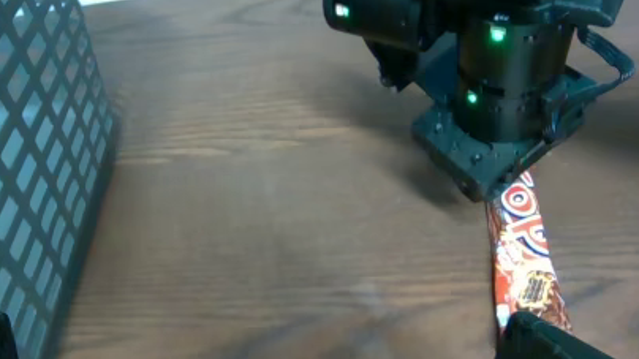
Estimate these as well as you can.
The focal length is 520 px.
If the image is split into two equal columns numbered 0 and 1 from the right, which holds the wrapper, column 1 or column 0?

column 0

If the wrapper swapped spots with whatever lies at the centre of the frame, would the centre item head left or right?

right

